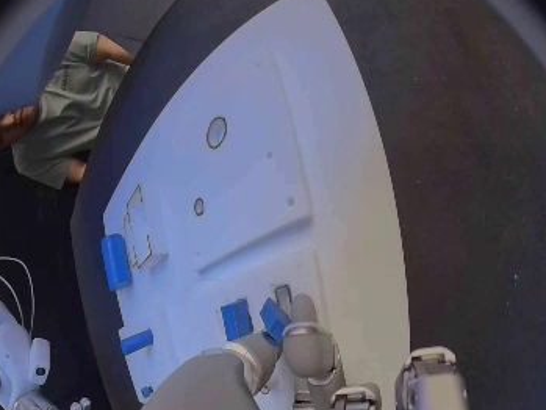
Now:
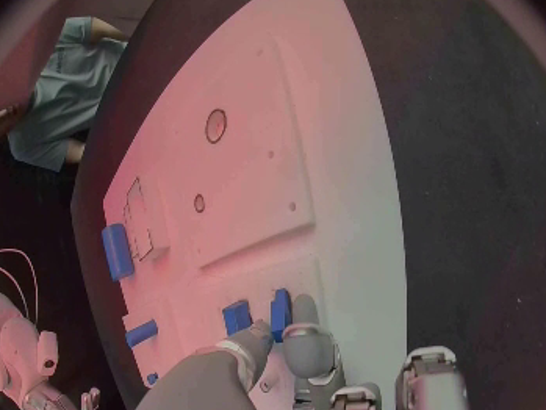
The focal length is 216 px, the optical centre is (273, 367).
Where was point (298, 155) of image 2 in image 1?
[295, 154]
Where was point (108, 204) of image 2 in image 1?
[108, 215]
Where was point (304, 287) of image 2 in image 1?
[303, 281]
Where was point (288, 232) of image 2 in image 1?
[287, 228]
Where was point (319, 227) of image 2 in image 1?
[317, 221]
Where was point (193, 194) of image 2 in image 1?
[193, 198]
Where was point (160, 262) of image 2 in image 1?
[158, 270]
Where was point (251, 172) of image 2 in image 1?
[250, 173]
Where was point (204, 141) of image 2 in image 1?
[205, 147]
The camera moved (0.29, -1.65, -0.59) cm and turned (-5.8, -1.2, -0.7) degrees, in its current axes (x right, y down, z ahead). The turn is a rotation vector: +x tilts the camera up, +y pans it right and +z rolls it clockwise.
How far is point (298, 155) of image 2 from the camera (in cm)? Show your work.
Same point in image 1: (295, 154)
Lens distortion: small
Corrected for the turn = (295, 154) rotated by (5.8, 1.2, 0.7) degrees = (305, 106)
Parallax in y = 106 - 155 = -49 px
Pixels from centre = 106 - 367 = -261 px
Depth = (focal length * move down - pixels from centre * move ahead) / parallax = (216 * (-1.65) - (-261) * (-0.59)) / (-49) = (-356.4 - 153.99) / (-49) = -510.39 / (-49) = 10.4 cm
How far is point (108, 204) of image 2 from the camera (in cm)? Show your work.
Same point in image 1: (108, 215)
Lens distortion: too large to triangulate
Depth ≈ 23.9 cm
